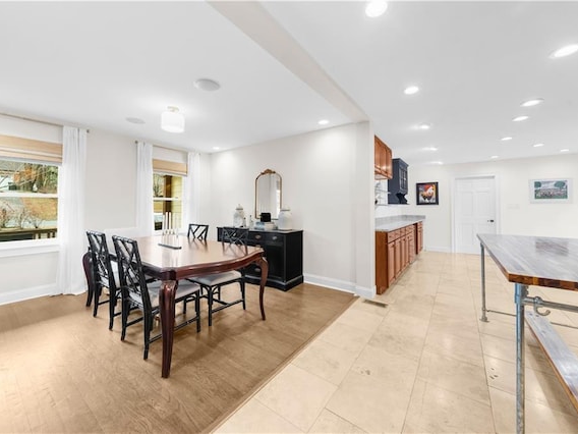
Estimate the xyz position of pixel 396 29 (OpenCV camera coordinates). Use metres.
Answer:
(0.73, -1.27, 1.62)

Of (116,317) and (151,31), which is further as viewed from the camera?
(116,317)

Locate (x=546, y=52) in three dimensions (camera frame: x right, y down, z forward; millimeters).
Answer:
(2011, -1279, 1845)

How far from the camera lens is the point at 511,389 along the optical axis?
160cm

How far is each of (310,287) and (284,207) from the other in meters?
1.41

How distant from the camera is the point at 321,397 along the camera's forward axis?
5.11 feet

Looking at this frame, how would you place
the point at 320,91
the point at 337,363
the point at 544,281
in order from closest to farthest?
the point at 544,281, the point at 337,363, the point at 320,91

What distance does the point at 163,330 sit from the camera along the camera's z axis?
178 centimetres

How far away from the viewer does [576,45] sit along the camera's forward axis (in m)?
1.76

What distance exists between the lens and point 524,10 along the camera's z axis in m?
1.45

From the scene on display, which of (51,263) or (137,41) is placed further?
(51,263)

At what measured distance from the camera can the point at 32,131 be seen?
3.32 m

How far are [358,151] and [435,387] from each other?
2709 millimetres

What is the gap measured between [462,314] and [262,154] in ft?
12.5

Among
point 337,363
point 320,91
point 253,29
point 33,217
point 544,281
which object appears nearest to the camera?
point 544,281

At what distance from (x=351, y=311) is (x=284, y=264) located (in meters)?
1.16

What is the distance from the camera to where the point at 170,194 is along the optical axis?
5.04 m

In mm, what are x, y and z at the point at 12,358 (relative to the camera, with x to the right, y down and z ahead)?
(-2265, 1158, 2011)

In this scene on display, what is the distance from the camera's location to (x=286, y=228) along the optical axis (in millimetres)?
3901

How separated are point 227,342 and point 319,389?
3.14 ft

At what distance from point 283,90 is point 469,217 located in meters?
6.09

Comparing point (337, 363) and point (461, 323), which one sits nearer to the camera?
point (337, 363)

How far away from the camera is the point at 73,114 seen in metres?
3.24
